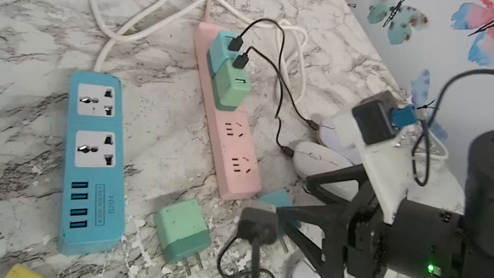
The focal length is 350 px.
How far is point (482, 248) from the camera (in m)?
0.21
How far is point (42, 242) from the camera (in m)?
0.29
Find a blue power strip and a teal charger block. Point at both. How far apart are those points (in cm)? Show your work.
Blue power strip: pixel (92, 211), depth ≈ 29.3 cm
Teal charger block: pixel (182, 228), depth ≈ 32.5 cm
Gap in the image plane ≈ 7.4 cm
Depth gap = 32.5 - 29.3 = 3.2 cm
Straight-line distance = √(gap in the image plane² + depth gap²) = √(7.4² + 3.2²) = 8.1 cm
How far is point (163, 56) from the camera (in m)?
0.45
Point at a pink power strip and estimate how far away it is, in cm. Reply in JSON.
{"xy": [240, 183], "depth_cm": 38.0}
